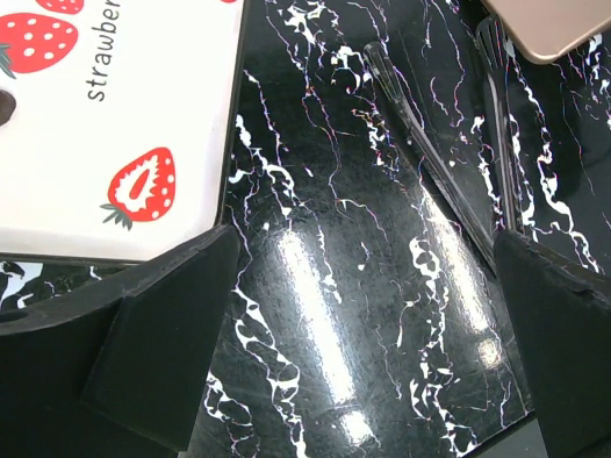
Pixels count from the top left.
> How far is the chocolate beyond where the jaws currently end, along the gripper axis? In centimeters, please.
16.7cm
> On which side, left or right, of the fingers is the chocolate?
left
